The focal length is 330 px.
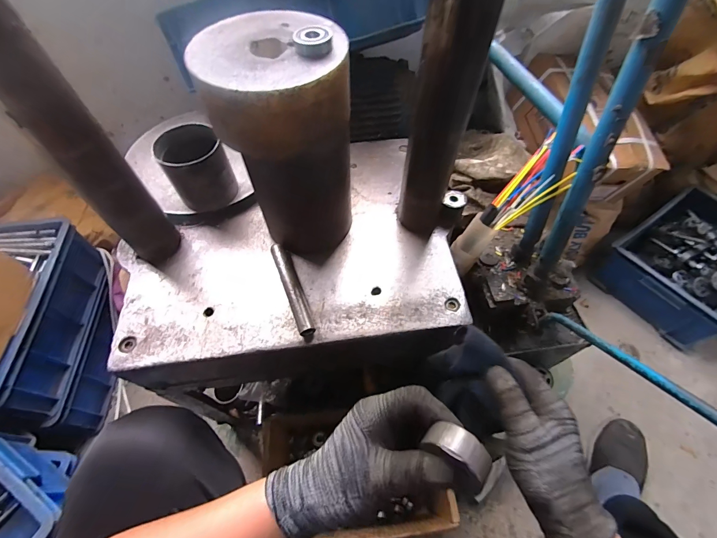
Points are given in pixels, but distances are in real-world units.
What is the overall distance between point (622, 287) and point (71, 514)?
115.9cm

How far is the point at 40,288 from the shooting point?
25.35 inches

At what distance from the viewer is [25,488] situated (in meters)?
0.465

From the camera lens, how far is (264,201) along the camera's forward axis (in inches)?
17.31

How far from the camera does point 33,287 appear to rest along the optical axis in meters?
0.639

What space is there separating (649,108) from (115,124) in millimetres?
1358

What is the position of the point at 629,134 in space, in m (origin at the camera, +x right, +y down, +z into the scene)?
(0.626, -0.311, 0.771)

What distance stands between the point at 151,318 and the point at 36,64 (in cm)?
28.2

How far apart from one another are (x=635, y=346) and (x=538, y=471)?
0.809 meters

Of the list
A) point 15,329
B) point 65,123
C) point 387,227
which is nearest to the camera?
point 65,123

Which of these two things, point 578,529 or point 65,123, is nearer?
point 578,529

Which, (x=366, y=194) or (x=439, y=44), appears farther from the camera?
(x=366, y=194)

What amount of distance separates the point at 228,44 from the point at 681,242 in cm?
115.3

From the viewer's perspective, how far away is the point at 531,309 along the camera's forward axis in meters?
0.549

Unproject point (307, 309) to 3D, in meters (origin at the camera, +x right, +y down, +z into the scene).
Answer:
(-0.066, 0.053, 0.432)

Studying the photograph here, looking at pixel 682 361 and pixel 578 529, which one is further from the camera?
pixel 682 361

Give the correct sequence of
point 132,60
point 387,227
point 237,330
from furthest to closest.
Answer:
point 132,60, point 387,227, point 237,330

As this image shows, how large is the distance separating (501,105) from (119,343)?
93.0 centimetres

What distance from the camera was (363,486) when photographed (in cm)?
25.3

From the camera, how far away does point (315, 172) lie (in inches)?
15.25

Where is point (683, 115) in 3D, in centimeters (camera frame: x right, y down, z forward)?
(76.3, -36.1, 78.2)

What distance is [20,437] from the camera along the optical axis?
1.939ft

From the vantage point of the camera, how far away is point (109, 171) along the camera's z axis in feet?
1.198
